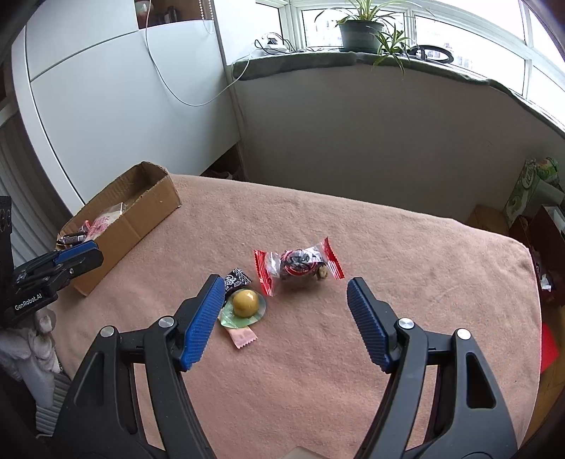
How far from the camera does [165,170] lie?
0.324 m

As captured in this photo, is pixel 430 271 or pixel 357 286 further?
pixel 430 271

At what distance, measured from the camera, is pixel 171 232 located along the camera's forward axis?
307 millimetres

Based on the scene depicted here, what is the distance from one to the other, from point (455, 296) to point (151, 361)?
266 mm

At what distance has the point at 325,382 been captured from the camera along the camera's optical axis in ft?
0.486

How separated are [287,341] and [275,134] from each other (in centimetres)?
71.6

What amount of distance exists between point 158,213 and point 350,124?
0.584m

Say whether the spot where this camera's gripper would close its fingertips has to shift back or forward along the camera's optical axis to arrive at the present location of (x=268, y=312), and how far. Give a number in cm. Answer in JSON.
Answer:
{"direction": "forward", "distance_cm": 7.6}

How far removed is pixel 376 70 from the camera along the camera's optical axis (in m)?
0.454

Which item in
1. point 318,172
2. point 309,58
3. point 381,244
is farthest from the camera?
point 318,172

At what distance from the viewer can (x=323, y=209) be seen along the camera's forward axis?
296 millimetres

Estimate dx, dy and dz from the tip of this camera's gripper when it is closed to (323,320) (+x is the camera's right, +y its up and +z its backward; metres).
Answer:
(0.037, -0.057, -0.063)

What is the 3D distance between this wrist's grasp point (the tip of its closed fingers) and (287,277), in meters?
0.078

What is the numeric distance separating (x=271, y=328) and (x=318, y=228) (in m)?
0.137

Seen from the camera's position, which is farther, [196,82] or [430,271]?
[196,82]

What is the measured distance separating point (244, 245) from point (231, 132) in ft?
2.104

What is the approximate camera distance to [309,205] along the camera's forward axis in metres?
0.305

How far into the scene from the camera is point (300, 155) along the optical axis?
30.31 inches

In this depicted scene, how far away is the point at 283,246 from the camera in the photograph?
26.3cm

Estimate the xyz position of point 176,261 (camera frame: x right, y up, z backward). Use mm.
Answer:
(-145, -52, -264)

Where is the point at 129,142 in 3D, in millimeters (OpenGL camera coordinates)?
(-381, 198, -408)

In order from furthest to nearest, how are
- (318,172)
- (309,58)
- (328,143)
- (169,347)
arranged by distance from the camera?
(318,172) > (328,143) > (309,58) > (169,347)

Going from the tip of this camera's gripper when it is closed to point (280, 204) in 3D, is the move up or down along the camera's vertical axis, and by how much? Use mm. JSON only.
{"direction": "up", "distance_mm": 64}

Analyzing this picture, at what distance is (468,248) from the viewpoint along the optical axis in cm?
21.0

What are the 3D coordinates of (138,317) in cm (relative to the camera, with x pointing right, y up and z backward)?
(-17.9, -11.7, -20.5)

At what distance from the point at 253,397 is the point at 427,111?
2.372 ft
